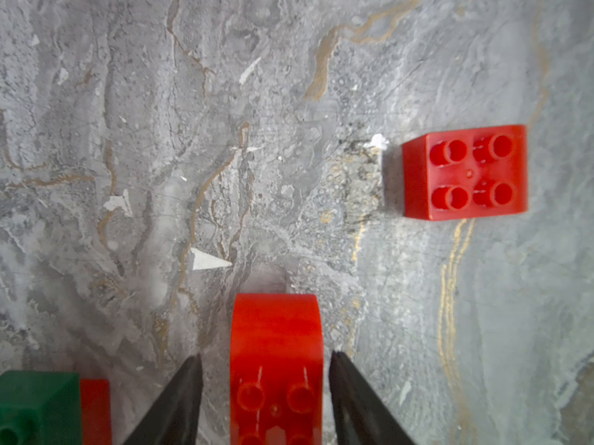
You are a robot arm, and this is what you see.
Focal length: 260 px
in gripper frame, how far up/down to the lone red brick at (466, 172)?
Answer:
up by 5.7 centimetres
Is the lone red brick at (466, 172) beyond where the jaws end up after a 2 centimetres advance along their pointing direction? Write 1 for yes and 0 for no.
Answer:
1
